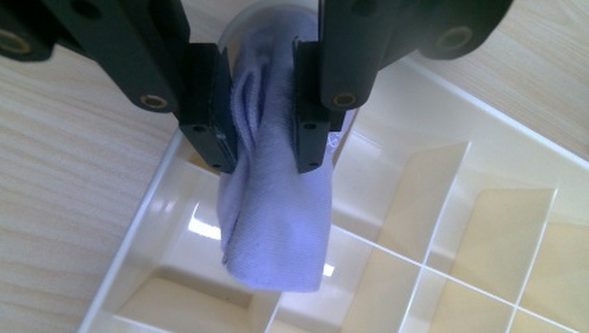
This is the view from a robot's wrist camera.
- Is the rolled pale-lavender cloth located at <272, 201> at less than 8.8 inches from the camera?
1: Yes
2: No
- 1
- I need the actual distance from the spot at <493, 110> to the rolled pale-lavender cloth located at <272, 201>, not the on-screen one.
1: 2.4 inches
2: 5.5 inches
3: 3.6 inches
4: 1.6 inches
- 3
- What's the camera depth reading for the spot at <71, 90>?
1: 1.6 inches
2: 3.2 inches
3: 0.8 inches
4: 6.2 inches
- 4
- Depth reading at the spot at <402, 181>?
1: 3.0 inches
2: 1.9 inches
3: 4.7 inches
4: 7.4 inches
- 4
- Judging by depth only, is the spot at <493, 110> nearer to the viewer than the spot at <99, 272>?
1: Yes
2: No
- 1
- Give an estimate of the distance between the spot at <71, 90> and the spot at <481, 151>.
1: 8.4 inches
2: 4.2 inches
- 1
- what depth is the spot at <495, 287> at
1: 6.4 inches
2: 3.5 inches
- 1
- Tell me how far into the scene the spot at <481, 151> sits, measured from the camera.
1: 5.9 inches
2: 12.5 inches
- 1
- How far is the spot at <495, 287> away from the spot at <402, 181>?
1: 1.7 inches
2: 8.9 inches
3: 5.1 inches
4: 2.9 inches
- 4
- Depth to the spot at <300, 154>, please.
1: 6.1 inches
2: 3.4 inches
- 2
